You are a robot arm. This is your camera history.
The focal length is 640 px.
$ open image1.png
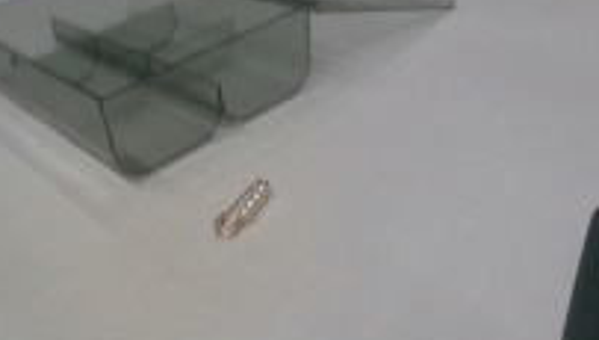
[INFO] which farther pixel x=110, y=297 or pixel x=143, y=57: pixel x=143, y=57
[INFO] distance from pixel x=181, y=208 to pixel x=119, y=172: 4 cm
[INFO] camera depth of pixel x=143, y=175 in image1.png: 29 cm
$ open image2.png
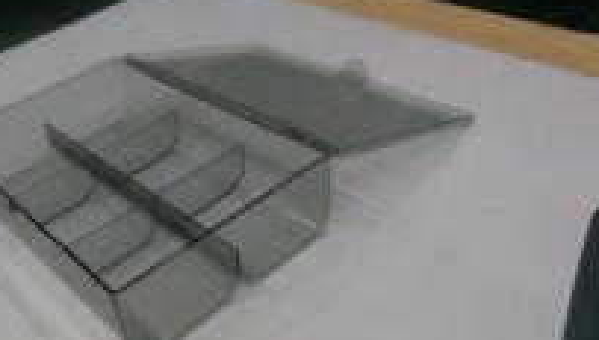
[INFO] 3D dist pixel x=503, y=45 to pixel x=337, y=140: 20 cm
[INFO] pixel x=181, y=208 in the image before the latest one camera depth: 27 cm
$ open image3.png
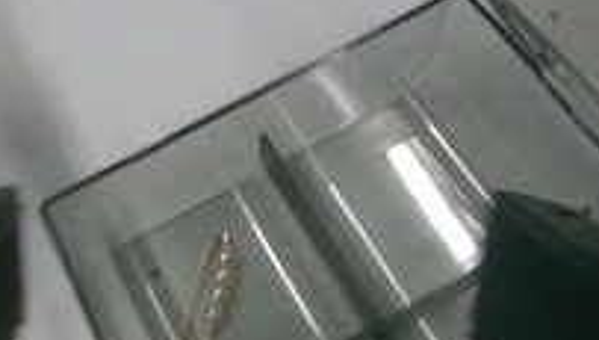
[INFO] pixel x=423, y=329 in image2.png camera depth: 27 cm
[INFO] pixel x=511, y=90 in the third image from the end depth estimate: 33 cm
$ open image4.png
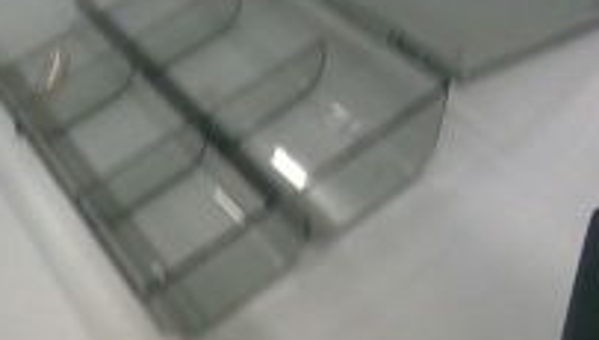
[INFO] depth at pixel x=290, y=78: 28 cm
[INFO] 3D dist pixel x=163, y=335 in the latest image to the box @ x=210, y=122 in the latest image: 9 cm
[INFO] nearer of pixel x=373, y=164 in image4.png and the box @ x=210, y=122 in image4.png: pixel x=373, y=164 in image4.png
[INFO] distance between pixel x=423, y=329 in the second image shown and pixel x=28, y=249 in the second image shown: 20 cm
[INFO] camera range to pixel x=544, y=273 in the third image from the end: 30 cm
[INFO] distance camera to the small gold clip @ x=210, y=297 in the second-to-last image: 18 cm
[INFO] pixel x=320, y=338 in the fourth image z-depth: 22 cm
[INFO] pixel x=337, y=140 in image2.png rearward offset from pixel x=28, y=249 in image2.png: 6 cm
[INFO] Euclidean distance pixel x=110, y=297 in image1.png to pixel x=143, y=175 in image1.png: 8 cm
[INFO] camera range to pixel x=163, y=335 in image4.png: 22 cm
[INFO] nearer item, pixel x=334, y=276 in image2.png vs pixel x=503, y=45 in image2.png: pixel x=334, y=276 in image2.png
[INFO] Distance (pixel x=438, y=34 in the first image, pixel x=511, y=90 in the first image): 8 cm
